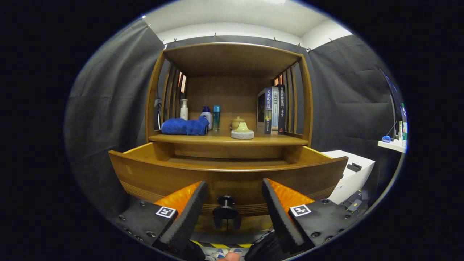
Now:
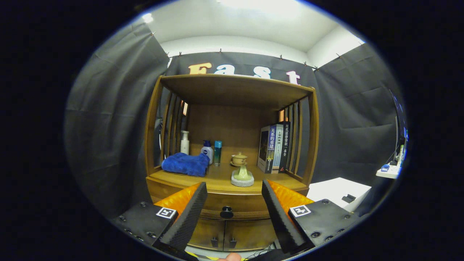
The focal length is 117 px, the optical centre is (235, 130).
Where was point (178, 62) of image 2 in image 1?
[174, 46]
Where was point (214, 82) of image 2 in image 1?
[211, 50]
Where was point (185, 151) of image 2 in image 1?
[185, 117]
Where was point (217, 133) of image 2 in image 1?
[215, 101]
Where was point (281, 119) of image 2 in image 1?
[276, 84]
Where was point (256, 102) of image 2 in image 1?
[251, 69]
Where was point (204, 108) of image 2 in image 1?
[202, 80]
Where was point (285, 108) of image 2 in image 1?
[279, 76]
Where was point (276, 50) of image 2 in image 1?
[270, 34]
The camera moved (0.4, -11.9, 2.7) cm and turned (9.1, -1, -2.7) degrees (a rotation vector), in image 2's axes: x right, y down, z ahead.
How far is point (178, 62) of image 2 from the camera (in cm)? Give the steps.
Match in image 1: (174, 46)
Lens distortion: too large to triangulate
Depth by eye ≈ 114.8 cm
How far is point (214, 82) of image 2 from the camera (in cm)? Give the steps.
Match in image 1: (211, 50)
Lens distortion: too large to triangulate
Depth by eye ≈ 39.3 cm
